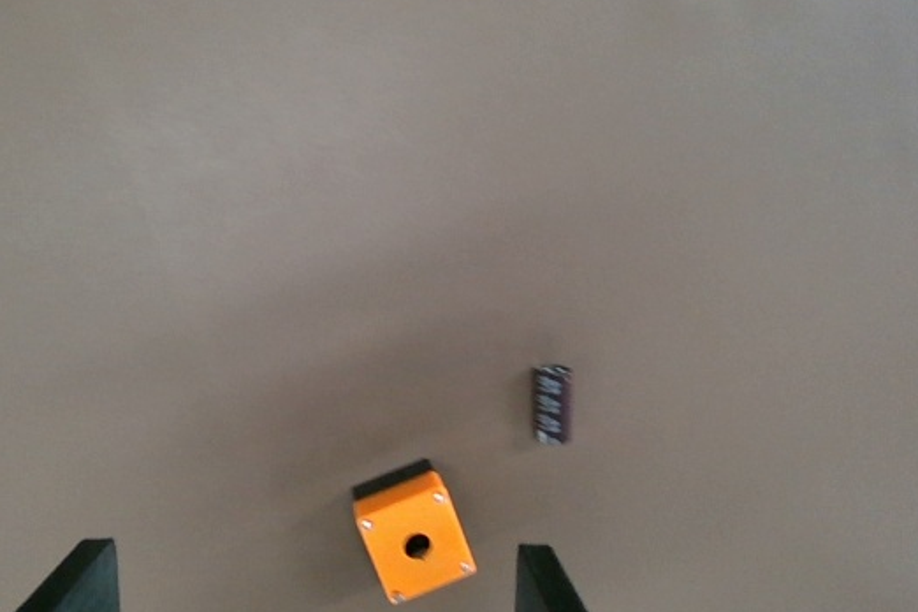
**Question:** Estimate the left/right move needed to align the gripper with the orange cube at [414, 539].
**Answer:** Right: 5cm

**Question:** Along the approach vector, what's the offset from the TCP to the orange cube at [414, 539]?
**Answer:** 36cm

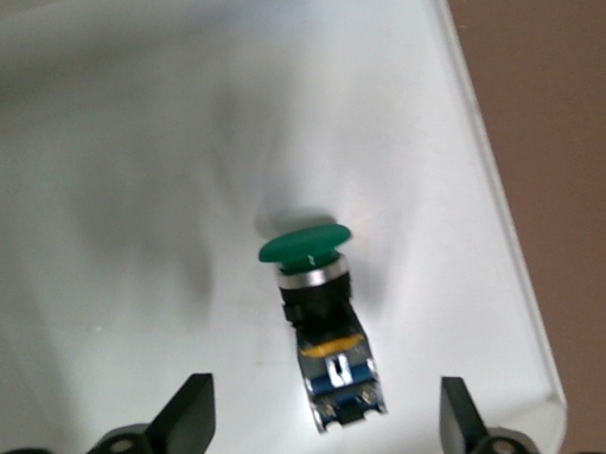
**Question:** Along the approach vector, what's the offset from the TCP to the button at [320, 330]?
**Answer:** 4cm

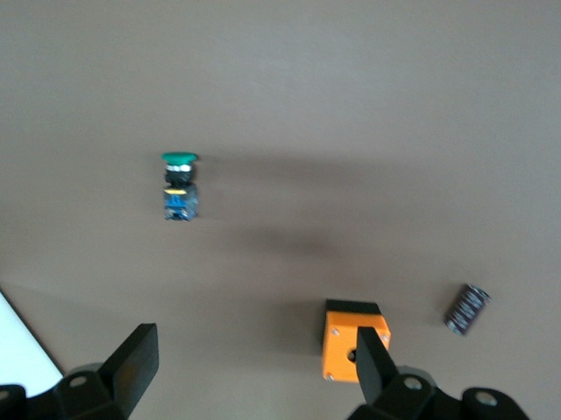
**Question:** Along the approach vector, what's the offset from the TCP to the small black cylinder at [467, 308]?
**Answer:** 26cm

